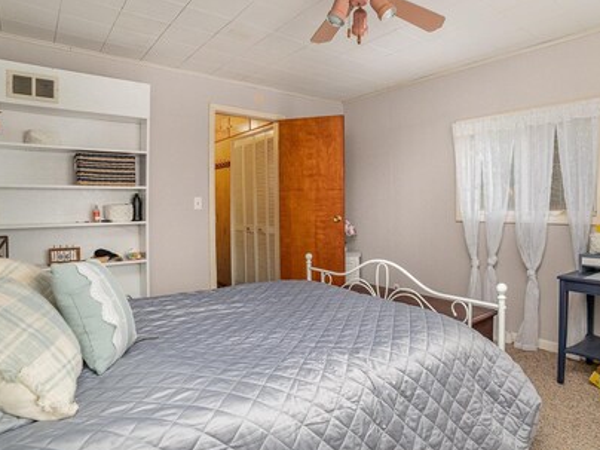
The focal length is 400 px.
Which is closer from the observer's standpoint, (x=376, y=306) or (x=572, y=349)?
(x=376, y=306)

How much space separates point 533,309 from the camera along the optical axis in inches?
121

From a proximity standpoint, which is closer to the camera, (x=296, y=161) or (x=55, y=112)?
(x=55, y=112)

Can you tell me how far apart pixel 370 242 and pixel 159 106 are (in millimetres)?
2582

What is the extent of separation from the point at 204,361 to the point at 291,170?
3.20 m

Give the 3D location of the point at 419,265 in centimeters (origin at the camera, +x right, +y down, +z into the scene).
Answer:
(126, 42, 406)

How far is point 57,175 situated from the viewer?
11.3 feet

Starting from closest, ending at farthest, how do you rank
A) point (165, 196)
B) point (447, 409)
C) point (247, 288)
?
point (447, 409), point (247, 288), point (165, 196)

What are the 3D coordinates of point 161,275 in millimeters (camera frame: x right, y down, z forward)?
(-1246, 461, 3893)

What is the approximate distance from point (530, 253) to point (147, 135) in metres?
3.29

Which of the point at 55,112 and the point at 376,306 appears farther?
the point at 55,112

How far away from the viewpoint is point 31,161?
3372 millimetres

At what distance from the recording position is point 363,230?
471 cm

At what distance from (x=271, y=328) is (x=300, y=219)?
8.89ft

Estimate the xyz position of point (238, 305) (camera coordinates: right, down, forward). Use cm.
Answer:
(-30, 41, 212)

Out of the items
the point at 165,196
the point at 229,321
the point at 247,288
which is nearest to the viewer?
the point at 229,321

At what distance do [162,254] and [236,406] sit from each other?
2.99m

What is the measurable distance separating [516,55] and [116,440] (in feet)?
12.0

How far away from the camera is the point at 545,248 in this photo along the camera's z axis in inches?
120

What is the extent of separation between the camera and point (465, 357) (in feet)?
4.98

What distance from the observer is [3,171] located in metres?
3.29

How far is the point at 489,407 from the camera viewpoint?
1.52m

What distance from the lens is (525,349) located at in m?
3.12
